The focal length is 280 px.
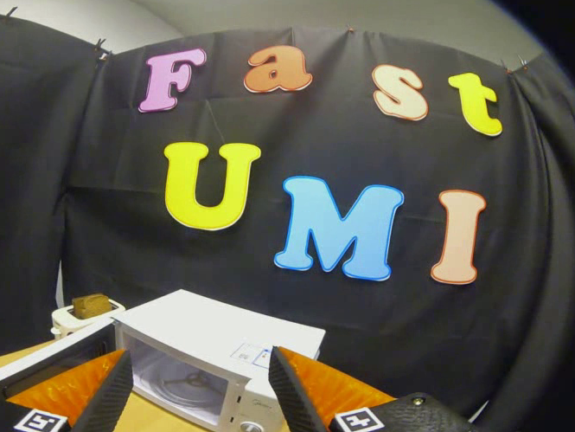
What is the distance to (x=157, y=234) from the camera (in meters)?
0.84

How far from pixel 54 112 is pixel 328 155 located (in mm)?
1124

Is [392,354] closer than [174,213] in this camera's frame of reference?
Yes

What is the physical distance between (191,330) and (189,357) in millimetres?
86

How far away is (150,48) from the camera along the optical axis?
0.91 meters

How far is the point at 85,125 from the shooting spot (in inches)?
34.81

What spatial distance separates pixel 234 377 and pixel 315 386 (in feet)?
1.10

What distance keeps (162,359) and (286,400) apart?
0.62m

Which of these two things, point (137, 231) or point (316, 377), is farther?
point (137, 231)

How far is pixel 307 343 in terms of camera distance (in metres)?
0.48

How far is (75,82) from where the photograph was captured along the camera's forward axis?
33.63 inches

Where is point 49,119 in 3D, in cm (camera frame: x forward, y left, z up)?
(77.8, 95.0, 51.6)

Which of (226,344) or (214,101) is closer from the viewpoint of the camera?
(226,344)

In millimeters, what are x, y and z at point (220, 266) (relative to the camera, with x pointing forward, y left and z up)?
(801, 198, -173)

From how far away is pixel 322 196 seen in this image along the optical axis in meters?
0.77

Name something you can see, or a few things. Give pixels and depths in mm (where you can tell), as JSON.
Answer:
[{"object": "microwave", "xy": [226, 346], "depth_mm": 427}, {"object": "door", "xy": [43, 362]}]

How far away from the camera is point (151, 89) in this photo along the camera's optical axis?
88.1 centimetres

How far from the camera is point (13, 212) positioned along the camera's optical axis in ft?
2.23
